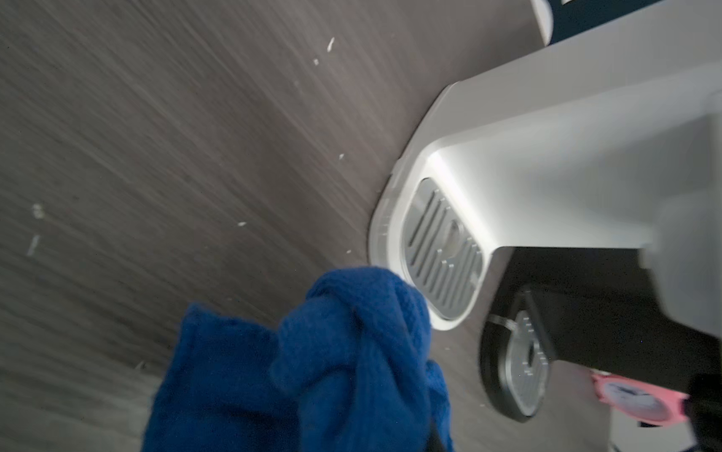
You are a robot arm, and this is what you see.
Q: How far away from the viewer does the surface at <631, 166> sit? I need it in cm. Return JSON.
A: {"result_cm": 15.4}
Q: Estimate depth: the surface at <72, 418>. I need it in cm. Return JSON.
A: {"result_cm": 10.3}
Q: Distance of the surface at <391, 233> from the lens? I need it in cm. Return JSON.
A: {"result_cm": 17.5}
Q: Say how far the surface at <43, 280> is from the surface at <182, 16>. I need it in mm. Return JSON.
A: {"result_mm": 111}
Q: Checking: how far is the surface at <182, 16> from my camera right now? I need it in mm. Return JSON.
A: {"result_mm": 122}
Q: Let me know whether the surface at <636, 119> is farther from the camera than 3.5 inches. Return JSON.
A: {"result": true}
